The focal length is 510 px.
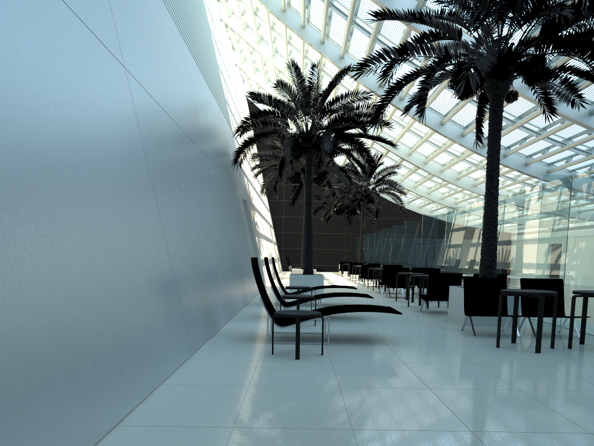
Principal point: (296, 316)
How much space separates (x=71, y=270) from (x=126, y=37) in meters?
4.02

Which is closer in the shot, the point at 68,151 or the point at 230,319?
the point at 68,151

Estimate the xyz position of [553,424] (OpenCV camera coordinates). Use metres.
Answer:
(1.85, 0.78, 3.65)

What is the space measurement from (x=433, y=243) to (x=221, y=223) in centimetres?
913

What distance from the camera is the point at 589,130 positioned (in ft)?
53.5

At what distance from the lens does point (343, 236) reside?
129ft

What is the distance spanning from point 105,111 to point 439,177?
24388 mm

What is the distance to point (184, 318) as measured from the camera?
592 centimetres

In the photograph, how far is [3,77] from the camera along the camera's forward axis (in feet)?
9.57

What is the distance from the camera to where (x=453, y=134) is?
20.4 meters

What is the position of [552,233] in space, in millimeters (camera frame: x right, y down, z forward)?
(4471, -1469, 8849)

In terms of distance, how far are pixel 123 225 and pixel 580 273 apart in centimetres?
741

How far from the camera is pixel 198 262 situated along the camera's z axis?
24.3 feet

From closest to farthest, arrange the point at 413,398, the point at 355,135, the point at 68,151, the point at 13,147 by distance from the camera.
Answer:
the point at 13,147 → the point at 68,151 → the point at 413,398 → the point at 355,135

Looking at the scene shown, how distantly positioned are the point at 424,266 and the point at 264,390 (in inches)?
550

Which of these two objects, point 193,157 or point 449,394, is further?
point 193,157

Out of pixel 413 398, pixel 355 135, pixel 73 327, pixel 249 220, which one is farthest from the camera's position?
pixel 249 220

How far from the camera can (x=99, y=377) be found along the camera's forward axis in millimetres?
3363

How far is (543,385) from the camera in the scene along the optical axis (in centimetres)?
478

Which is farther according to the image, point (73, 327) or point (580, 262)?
point (580, 262)

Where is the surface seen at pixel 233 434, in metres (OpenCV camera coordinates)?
(-0.42, 0.77, 3.36)

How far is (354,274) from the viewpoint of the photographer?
26.3 metres

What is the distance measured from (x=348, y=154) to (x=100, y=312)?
43.7 feet
